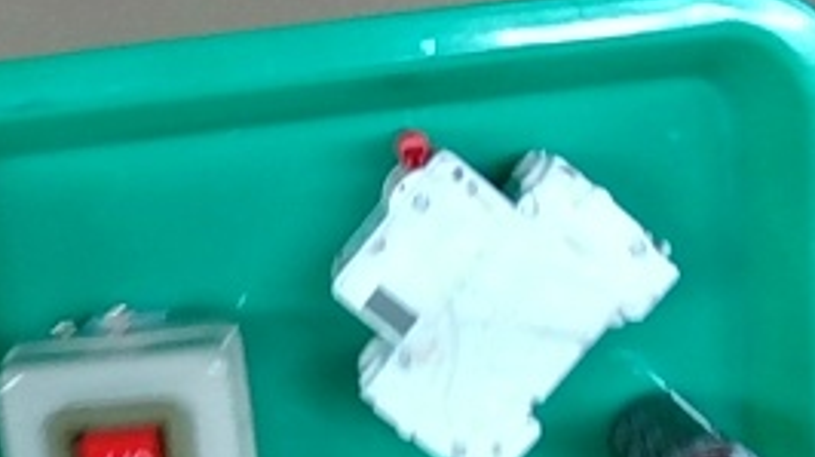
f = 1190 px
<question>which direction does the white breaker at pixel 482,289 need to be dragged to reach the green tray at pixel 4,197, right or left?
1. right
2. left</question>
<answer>2</answer>
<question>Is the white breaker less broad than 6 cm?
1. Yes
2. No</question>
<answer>2</answer>
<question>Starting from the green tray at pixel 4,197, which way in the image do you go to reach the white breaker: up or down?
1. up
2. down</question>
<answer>2</answer>
